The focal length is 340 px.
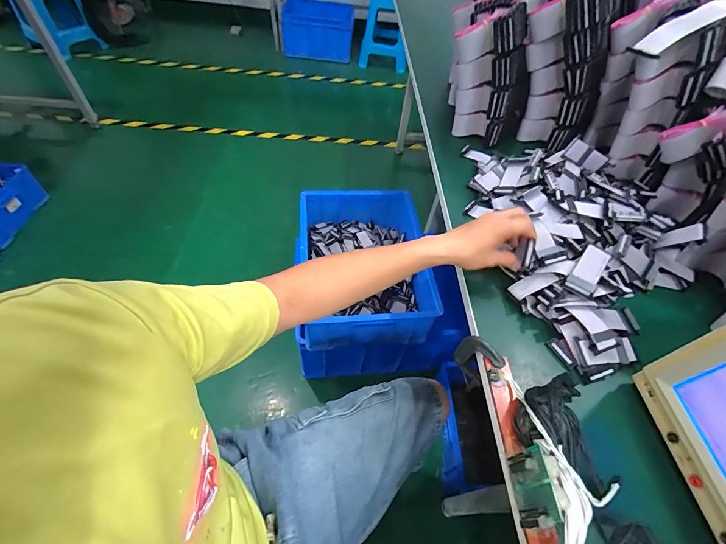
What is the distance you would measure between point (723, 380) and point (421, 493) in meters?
0.893

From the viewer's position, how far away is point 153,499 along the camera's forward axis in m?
0.222

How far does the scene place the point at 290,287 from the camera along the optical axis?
17.98 inches

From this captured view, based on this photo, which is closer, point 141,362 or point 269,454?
point 141,362

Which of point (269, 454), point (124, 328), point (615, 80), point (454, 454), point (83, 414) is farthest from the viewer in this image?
point (454, 454)

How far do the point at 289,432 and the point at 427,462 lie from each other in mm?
747

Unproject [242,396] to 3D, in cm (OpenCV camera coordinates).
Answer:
(-40.8, 42.3, 115.6)

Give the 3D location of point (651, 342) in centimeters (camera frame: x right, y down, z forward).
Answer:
(44.7, 11.0, 52.8)

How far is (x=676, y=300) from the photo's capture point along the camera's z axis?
1.854 feet

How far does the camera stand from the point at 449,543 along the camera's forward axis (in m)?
0.931

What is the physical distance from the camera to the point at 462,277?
1.823 ft

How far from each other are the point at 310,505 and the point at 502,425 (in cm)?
28.1

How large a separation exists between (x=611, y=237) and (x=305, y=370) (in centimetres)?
96.4

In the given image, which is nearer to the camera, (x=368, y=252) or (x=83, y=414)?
(x=83, y=414)

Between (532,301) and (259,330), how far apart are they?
15.72 inches

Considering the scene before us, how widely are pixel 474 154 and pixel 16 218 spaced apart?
198.4 cm

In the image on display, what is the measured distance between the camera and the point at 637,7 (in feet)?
2.159

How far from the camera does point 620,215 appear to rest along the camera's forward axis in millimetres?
548

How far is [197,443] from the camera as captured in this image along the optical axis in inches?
10.97

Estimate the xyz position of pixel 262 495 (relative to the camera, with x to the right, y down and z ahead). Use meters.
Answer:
(-0.131, 0.293, 0.445)

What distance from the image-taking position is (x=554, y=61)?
2.315ft

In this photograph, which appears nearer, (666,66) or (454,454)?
(666,66)

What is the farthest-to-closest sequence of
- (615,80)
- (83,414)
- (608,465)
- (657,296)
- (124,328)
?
(615,80) > (657,296) > (608,465) > (124,328) > (83,414)
